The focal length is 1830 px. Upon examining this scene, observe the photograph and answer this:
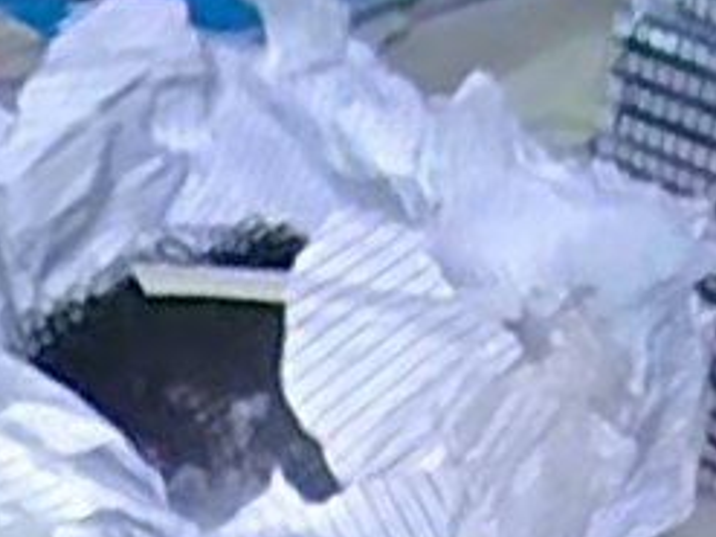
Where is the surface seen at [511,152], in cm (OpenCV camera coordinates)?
(5.4, -4.1, 63.8)

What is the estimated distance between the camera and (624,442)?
0.547m

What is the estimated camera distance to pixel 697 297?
1.942 ft

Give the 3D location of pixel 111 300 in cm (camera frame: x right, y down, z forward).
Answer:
(-8.4, 1.1, 64.0)

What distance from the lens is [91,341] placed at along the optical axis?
2.070 feet

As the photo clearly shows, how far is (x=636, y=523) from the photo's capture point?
548 mm

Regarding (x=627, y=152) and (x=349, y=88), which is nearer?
(x=627, y=152)

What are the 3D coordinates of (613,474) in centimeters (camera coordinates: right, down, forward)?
(7.7, 6.2, 54.7)

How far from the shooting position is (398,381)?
507 millimetres

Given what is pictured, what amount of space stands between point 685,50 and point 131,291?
0.676 ft

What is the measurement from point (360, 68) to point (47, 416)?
0.706ft

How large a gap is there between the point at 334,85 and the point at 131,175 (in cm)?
8.1

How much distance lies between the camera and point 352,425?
50.2cm

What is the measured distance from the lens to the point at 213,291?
0.646 m

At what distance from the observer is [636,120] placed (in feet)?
1.990

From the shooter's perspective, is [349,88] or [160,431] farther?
[349,88]

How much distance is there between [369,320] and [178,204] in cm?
22.0

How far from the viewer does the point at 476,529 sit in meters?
0.512

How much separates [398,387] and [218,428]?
0.385 feet

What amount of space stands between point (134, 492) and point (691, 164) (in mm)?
212
